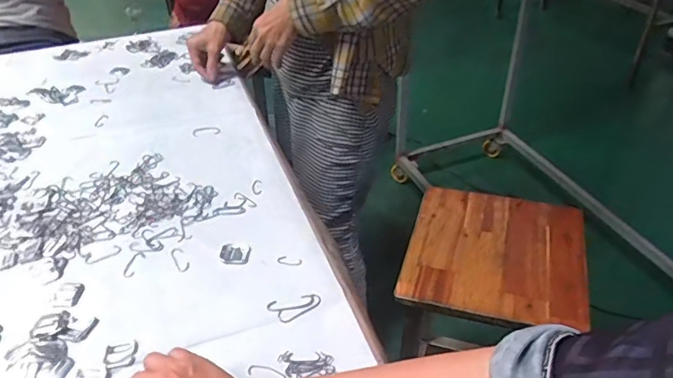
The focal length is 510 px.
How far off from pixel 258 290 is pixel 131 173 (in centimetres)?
34.3

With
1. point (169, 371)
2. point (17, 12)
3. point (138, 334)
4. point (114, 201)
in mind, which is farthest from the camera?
point (17, 12)

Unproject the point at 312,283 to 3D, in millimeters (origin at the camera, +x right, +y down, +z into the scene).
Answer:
(-28, 112, 604)

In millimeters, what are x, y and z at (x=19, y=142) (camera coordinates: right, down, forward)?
(-537, -77, 902)

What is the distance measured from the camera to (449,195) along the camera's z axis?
998 millimetres

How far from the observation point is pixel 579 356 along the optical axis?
285mm

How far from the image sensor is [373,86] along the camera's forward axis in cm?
96.1

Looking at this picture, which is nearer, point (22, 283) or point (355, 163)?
point (22, 283)

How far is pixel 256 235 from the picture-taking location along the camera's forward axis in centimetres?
68.3

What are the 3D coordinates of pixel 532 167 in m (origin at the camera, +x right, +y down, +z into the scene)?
(0.772, -0.083, 1.980)

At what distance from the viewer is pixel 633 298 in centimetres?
145.5

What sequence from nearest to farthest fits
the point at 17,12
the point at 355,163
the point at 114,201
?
the point at 114,201, the point at 355,163, the point at 17,12

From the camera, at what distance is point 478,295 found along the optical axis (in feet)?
2.57

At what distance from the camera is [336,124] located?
1013mm

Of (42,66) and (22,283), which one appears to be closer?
(22,283)

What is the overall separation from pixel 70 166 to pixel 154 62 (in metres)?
0.38

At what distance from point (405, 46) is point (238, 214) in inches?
21.20

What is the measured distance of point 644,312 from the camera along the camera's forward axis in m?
1.46

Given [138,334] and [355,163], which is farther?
[355,163]

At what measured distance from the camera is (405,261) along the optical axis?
85.8 centimetres

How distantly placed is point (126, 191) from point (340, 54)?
1.346 ft

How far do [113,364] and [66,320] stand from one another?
9.8 centimetres

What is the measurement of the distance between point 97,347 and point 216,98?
560 mm
